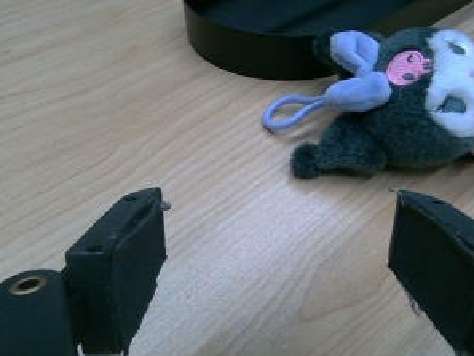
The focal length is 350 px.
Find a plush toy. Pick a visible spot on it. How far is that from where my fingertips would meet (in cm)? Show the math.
Where the fingertips would meet: at (273, 214), depth ≈ 11.4 cm
Plush toy: at (417, 98), depth ≈ 15.1 cm
Forward = object depth - fingertip depth = 15.1 - 11.4 = 3.7 cm
Right of the fingertips ≈ 6.6 cm
Down from the fingertips ≈ -4.8 cm
Distance = √(forward² + right² + down²) = √(3.7² + 6.6² + (-4.8)²) = 9.0 cm
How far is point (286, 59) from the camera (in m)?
0.218
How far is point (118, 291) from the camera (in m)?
0.071
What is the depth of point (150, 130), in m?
0.200
